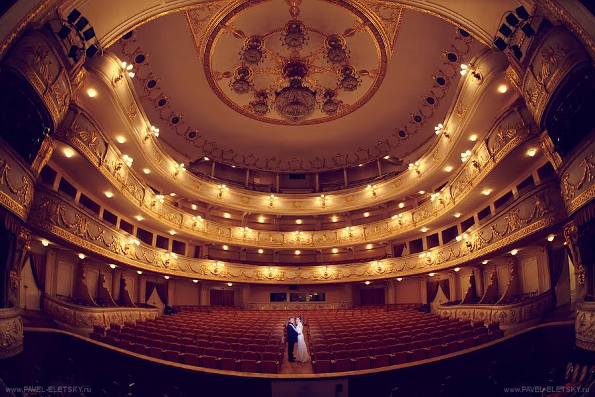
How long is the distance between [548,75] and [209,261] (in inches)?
651

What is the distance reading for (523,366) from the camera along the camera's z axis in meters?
7.34

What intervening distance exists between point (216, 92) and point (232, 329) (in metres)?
11.2

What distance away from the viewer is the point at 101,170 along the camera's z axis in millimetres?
10281

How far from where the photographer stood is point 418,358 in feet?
21.9

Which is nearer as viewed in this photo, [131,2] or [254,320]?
[131,2]

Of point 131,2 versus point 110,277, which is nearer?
point 131,2

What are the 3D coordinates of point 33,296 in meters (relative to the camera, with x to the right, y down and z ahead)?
(-7.68, 2.84, 9.49)

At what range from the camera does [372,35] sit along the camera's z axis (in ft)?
42.9

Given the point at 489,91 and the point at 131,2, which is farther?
the point at 489,91

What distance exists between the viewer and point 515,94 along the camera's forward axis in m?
9.97

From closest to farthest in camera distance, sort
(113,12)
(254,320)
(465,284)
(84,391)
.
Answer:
(84,391) → (113,12) → (254,320) → (465,284)

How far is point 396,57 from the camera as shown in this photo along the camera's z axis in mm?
13992

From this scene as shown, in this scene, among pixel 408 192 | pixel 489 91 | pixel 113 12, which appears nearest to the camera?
pixel 113 12

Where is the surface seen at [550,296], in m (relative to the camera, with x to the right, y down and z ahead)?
(7.41, 2.86, 9.56)

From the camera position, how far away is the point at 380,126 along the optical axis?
18.8 meters

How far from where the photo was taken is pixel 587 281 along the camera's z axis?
5.79 m

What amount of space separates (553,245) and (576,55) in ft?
23.5

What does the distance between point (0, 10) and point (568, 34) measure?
8.11 m

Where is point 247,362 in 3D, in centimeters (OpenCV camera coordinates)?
(-93, 305, 608)

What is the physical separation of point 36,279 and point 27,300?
638 mm

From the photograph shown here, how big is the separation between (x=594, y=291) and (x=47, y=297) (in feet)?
43.2

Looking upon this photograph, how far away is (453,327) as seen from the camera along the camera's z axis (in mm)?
8758
